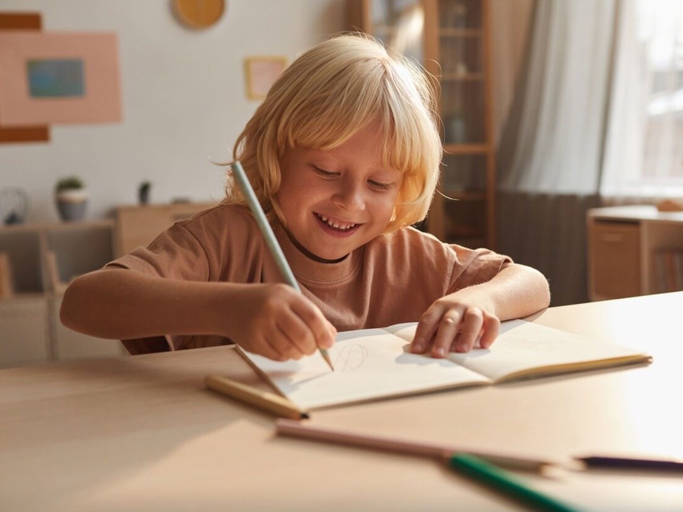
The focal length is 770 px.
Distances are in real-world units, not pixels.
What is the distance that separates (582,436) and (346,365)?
0.26 m

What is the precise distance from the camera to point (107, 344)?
3728 millimetres

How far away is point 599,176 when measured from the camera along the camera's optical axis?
3719mm

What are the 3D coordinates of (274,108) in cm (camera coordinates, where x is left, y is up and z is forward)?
(11, 23, 121)

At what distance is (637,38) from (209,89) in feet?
7.27

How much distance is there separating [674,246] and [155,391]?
2814mm

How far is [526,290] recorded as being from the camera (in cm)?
103

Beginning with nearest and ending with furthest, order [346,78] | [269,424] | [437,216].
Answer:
[269,424]
[346,78]
[437,216]

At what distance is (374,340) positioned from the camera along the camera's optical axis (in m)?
0.84

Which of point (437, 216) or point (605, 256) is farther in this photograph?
point (437, 216)

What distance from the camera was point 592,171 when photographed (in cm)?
381

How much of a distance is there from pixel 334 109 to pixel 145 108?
3238 millimetres

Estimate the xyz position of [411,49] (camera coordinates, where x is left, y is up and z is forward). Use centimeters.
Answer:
(-39, 116, 428)

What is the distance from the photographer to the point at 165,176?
4184 millimetres

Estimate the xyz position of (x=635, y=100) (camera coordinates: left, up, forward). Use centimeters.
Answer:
(-136, 72, 353)

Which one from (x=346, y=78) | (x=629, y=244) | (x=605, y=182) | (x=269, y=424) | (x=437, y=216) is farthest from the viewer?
(x=437, y=216)

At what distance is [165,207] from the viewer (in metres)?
3.94

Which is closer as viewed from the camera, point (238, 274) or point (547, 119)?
point (238, 274)

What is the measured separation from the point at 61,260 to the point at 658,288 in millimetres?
2948

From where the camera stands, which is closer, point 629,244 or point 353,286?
point 353,286

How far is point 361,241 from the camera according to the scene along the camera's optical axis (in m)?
1.25

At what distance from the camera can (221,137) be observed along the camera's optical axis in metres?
4.28

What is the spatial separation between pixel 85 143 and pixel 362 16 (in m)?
1.64
